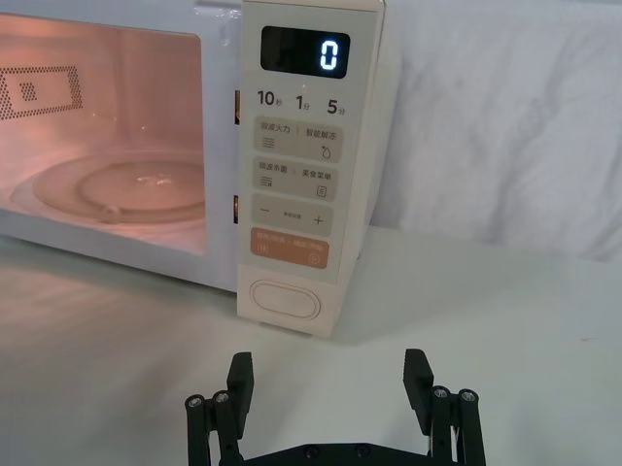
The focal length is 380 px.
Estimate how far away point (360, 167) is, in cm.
24.8
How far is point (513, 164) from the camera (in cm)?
54.0
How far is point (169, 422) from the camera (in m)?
0.241
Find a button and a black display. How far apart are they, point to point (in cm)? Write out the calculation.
Button: pixel (282, 298), depth ≈ 29.7 cm
Black display: pixel (290, 50), depth ≈ 22.1 cm
Difference across the image ≈ 15.6 cm
Depth difference = 29.7 − 22.1 = 7.6 cm
Distance = √(difference across the image² + depth difference²) = √(15.6² + 7.6²) = 17.4 cm
